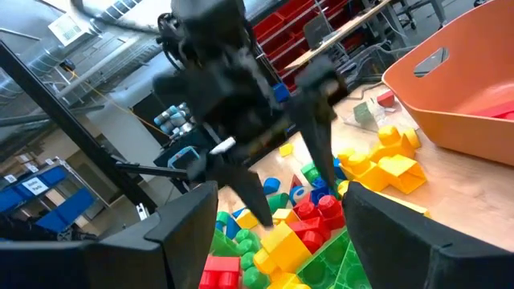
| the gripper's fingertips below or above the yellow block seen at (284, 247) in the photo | Above |
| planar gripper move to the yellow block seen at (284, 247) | Right: 0.018 m / down: 0.153 m |
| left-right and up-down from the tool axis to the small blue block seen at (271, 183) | Right: 0.017 m / down: 0.213 m |
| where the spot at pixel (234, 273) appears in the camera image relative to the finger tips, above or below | Below |
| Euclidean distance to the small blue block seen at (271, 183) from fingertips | 0.448 m |
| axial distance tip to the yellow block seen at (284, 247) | 0.136 m |
